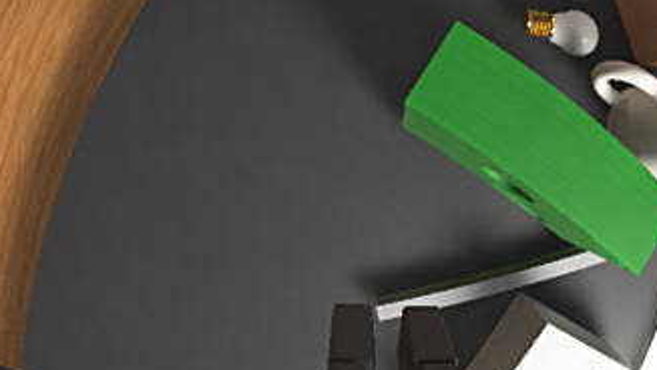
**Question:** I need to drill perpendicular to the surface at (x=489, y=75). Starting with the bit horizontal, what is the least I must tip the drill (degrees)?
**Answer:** ~90 deg

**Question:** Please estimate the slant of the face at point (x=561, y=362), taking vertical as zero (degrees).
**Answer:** ~90 deg

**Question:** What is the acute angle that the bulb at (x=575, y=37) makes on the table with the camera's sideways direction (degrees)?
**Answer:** ~6 deg

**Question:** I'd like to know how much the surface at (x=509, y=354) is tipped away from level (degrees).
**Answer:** ~90 deg

